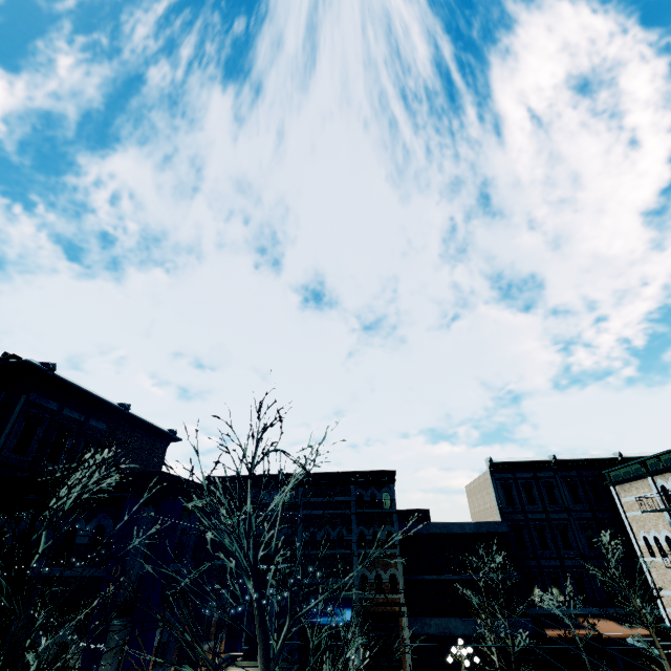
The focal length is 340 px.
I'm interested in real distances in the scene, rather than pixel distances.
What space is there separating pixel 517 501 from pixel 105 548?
28.0 meters

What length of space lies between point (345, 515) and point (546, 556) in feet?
49.9

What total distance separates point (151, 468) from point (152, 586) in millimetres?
13151

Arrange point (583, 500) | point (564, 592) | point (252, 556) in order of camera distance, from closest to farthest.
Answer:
point (252, 556)
point (564, 592)
point (583, 500)

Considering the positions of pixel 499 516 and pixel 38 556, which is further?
pixel 499 516

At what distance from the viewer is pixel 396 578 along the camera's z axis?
22562 millimetres

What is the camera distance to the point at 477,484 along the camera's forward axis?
115ft

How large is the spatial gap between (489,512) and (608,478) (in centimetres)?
1144

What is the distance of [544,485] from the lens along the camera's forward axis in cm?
2720

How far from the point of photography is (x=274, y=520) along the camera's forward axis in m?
25.2

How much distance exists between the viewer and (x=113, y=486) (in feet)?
37.2

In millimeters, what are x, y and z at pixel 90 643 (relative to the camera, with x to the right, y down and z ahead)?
(-5629, 7076, 7715)

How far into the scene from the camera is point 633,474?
21719 millimetres

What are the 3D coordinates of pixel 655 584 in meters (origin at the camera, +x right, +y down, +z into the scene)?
(19.69, 15.31, 20.62)

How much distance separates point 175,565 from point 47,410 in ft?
29.4

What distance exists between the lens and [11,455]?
13234 millimetres

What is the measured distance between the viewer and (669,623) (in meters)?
19.7

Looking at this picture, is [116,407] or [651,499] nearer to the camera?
[116,407]

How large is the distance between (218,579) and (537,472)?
82.8 ft

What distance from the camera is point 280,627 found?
64.4ft

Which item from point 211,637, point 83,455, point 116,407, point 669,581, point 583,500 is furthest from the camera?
point 583,500

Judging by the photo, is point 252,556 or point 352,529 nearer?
point 252,556

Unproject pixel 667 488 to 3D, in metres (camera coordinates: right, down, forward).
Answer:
(19.02, 8.75, 19.23)
